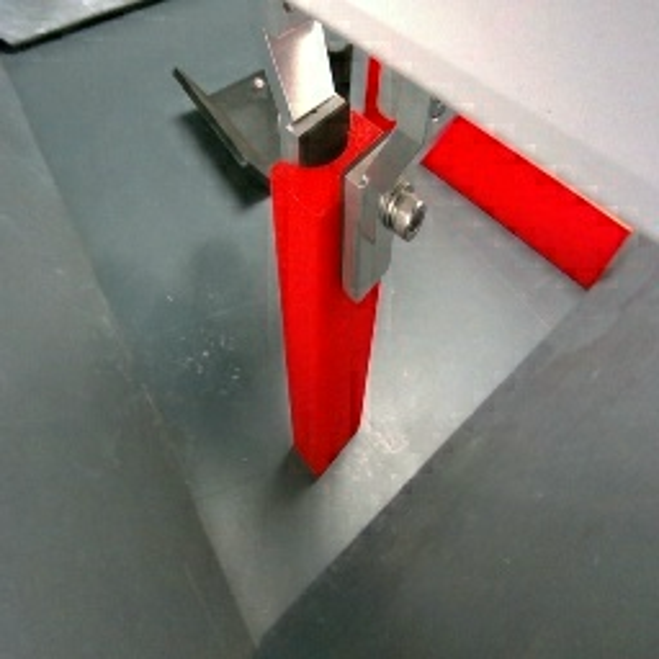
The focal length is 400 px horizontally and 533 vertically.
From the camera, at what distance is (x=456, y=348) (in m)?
0.28

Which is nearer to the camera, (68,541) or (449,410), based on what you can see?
(68,541)

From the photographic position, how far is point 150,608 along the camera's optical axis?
0.17 metres

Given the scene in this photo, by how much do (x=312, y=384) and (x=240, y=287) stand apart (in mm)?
138

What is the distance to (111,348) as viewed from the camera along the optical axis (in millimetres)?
250

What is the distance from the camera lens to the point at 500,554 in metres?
0.16

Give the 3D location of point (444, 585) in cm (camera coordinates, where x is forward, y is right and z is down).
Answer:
(16.6, 5.1, 8.0)

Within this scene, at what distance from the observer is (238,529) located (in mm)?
224

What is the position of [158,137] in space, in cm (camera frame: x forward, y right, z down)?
(36.8, -15.1, -13.3)

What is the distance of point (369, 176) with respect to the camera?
11.7 cm

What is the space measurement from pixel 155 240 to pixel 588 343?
0.31 metres

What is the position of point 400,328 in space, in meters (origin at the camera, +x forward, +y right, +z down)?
(0.287, 0.056, -0.001)

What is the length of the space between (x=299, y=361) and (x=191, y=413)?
10.9 centimetres

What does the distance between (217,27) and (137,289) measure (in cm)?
29.2

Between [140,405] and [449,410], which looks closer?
[140,405]

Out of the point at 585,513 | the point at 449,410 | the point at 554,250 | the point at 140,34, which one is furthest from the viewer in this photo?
the point at 140,34

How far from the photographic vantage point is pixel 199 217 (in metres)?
0.33

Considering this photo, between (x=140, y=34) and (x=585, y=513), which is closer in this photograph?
(x=585, y=513)

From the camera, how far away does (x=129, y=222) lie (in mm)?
321

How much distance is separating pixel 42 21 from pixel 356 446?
474 millimetres

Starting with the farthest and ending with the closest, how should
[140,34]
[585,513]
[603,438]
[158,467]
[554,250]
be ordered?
[140,34], [554,250], [158,467], [603,438], [585,513]

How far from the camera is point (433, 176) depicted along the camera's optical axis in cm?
36.0

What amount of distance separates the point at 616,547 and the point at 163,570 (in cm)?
18.6
